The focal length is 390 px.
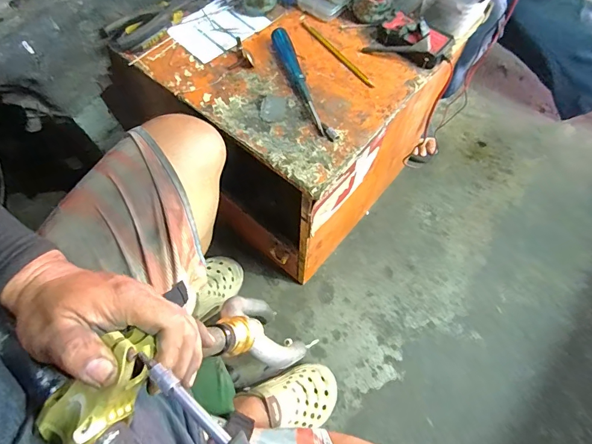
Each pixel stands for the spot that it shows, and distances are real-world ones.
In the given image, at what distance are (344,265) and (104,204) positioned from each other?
0.64 meters

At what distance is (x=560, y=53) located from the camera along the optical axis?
1.03 m

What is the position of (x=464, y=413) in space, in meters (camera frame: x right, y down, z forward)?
(0.360, 0.410, 0.861)

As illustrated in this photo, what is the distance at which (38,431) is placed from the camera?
0.27 meters

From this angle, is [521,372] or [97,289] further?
[521,372]

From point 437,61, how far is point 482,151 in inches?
23.55

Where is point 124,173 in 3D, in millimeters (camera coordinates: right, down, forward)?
(-203, -58, 463)

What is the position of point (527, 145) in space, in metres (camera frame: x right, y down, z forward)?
(0.659, -0.218, 1.131)

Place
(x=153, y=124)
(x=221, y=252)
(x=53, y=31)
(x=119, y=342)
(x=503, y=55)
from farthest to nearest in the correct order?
(x=503, y=55) → (x=221, y=252) → (x=53, y=31) → (x=153, y=124) → (x=119, y=342)

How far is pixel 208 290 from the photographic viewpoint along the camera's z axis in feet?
2.90

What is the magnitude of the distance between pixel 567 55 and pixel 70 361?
126.0 cm

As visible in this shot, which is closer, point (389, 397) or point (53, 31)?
point (53, 31)

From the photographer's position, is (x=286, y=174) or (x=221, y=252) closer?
(x=286, y=174)

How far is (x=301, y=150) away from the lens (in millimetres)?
548

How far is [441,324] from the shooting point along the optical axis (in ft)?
3.04

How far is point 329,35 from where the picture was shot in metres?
0.65

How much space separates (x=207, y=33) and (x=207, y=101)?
15.7cm

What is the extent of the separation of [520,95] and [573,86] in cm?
16.5

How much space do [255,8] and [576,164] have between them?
98.6 centimetres

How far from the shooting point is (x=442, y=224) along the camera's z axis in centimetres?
102.4

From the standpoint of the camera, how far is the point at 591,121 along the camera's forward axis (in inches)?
45.94

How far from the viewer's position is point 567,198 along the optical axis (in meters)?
1.06

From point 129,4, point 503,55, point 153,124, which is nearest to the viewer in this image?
point 153,124
